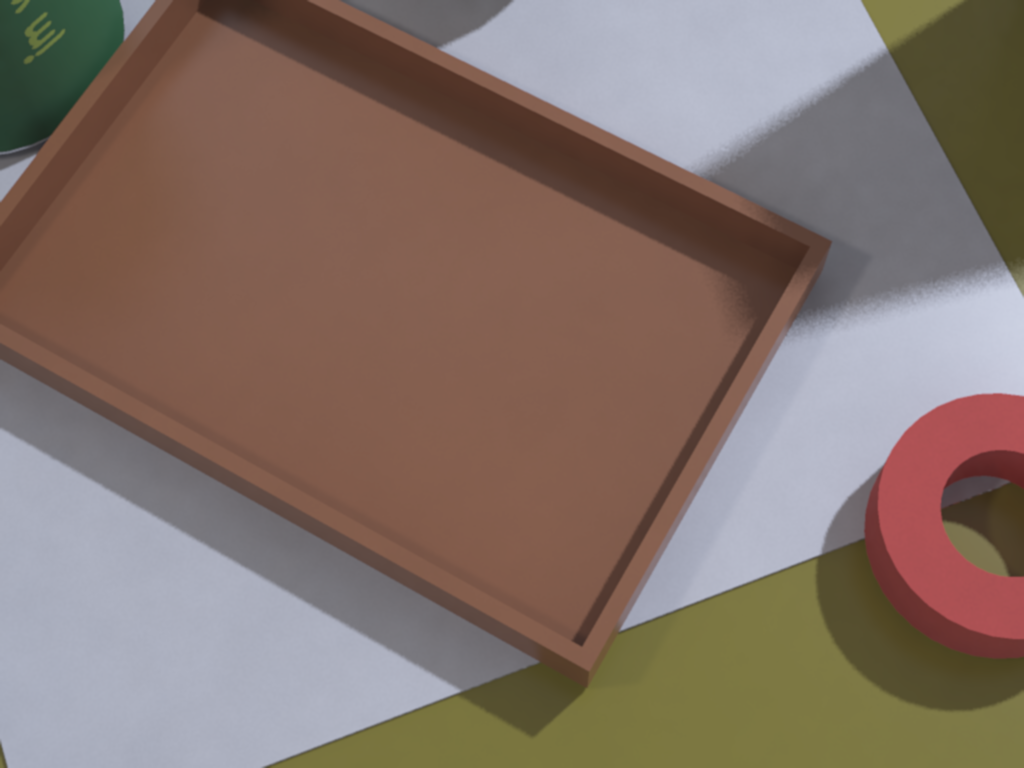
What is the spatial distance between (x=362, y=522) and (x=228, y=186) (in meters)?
0.10

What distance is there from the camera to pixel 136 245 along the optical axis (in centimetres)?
47.2

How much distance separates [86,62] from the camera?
472 millimetres

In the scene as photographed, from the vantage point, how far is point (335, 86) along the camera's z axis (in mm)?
490

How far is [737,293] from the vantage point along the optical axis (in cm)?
46.4

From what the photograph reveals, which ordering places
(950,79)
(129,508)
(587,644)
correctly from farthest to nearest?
1. (950,79)
2. (129,508)
3. (587,644)

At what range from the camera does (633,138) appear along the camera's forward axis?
48.6 centimetres

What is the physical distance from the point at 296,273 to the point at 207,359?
0.03m

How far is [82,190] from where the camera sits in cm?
47.8

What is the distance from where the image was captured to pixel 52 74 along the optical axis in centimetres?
46.2

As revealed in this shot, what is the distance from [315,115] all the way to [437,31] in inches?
1.73

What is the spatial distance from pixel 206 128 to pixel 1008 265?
219 millimetres

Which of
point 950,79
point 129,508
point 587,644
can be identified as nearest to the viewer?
point 587,644

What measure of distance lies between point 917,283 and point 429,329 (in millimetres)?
129

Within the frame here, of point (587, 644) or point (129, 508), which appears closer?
point (587, 644)

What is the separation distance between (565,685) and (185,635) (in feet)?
0.31

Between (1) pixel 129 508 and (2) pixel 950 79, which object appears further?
(2) pixel 950 79

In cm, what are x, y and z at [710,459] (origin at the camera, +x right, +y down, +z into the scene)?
(4.9, 1.9, 43.5)

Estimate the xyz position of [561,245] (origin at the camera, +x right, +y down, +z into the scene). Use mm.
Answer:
(13, -37, 470)

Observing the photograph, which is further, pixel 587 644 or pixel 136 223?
pixel 136 223

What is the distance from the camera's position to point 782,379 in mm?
458

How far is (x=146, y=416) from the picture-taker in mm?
437

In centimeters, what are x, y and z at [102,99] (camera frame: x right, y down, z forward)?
(-11.0, -7.6, 47.5)
